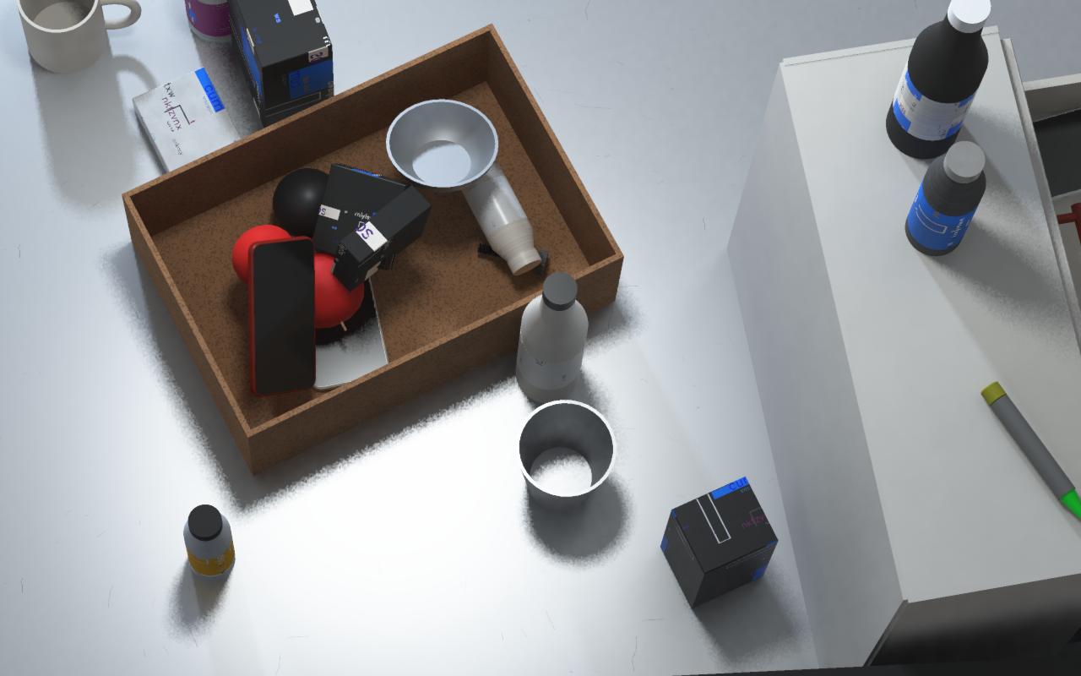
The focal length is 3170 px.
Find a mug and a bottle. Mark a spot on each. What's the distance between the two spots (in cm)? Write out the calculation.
Mug: at (70, 30), depth ≈ 296.5 cm
Bottle: at (947, 199), depth ≈ 246.5 cm
Offset across the image ≈ 77.6 cm
Depth offset = 296.5 - 246.5 = 50.0 cm
Distance = sqrt(offset across the image^2 + depth offset^2) = sqrt(77.6^2 + 50.0^2) = 92.3 cm
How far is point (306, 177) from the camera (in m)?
2.955
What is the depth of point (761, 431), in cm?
296.5
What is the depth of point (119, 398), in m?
2.947
